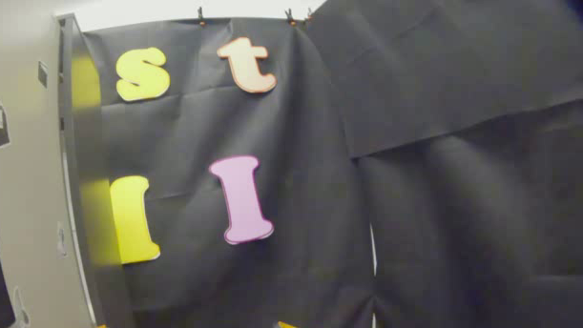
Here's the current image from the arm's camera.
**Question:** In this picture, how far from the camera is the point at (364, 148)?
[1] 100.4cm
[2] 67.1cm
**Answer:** [1]

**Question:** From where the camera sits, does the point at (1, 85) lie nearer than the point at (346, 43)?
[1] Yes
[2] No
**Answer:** [1]

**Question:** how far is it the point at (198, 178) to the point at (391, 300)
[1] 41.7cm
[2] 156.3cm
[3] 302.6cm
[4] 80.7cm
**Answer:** [4]

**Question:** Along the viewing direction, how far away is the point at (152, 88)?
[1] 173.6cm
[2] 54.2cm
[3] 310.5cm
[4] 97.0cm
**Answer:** [4]

